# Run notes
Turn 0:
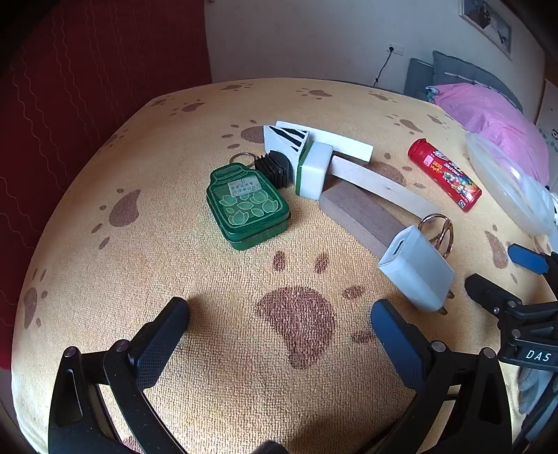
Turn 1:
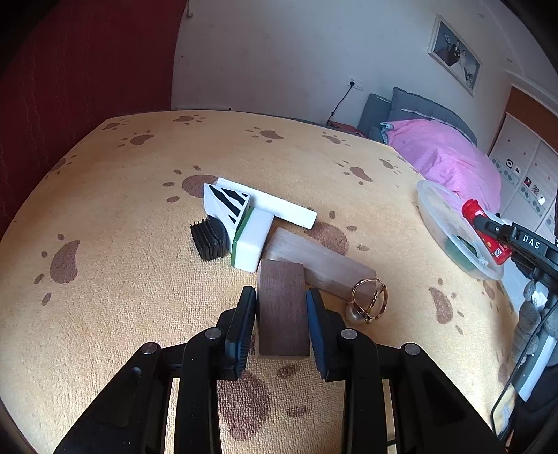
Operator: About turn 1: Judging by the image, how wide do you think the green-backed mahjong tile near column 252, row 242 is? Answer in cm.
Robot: 1.9 centimetres
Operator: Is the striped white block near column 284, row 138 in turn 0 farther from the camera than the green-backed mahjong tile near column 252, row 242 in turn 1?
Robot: Yes
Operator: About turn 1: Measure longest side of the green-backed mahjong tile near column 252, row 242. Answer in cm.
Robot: 4.5 centimetres
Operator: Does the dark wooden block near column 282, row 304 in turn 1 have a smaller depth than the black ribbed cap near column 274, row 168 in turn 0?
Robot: Yes
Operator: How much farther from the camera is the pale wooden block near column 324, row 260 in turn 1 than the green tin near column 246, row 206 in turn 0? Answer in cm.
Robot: 2.8 centimetres
